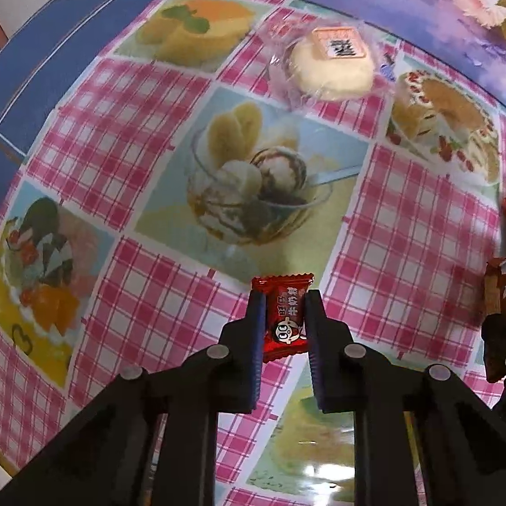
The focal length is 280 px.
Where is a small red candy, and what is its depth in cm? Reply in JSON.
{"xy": [284, 315], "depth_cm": 11.0}
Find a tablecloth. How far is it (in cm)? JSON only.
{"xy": [401, 233], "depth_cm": 16.6}
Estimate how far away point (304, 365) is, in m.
0.143
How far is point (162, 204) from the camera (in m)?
0.158
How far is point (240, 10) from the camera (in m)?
0.208
